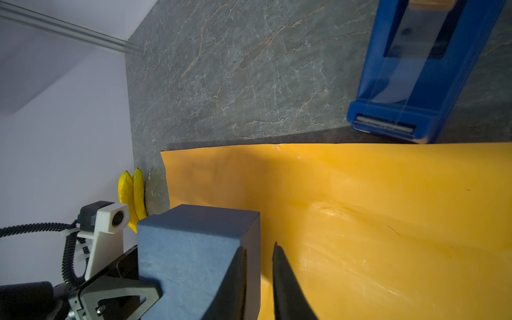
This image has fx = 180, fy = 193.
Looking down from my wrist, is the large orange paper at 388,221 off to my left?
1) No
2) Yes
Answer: 1
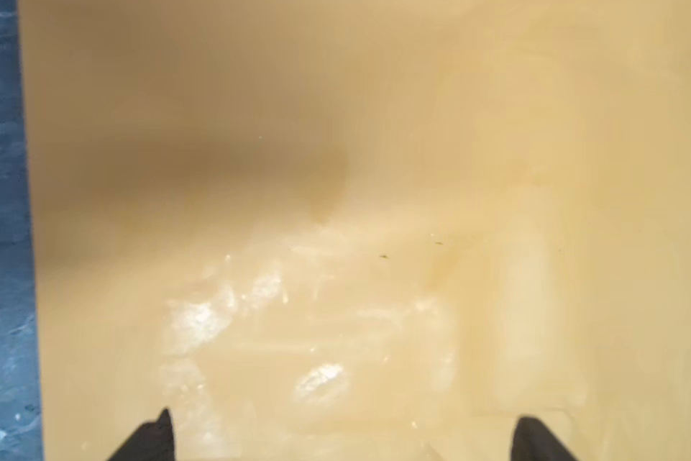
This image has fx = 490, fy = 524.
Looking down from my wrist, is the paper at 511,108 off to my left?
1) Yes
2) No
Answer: 2
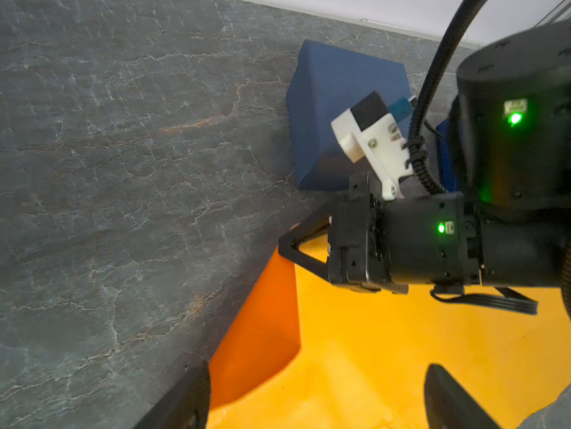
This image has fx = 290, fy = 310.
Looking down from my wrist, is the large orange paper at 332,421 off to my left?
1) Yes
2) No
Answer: 2
